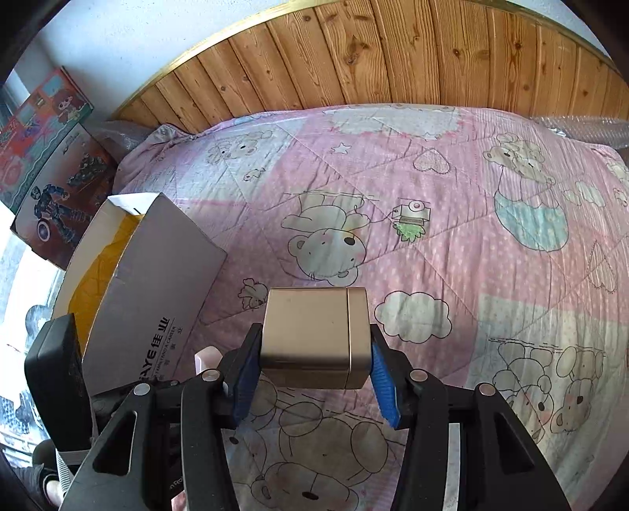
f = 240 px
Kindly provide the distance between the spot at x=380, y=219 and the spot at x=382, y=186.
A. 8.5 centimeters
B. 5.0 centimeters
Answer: B
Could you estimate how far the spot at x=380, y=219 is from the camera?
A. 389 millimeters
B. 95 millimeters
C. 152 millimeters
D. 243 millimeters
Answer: D
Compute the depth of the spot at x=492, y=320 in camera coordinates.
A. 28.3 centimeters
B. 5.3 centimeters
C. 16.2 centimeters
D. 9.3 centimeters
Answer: C
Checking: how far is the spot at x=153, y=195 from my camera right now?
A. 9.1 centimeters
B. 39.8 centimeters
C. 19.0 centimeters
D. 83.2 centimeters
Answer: C
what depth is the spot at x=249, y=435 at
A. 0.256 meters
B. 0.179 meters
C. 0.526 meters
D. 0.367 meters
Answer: B
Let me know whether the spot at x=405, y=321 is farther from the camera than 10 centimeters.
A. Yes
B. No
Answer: A
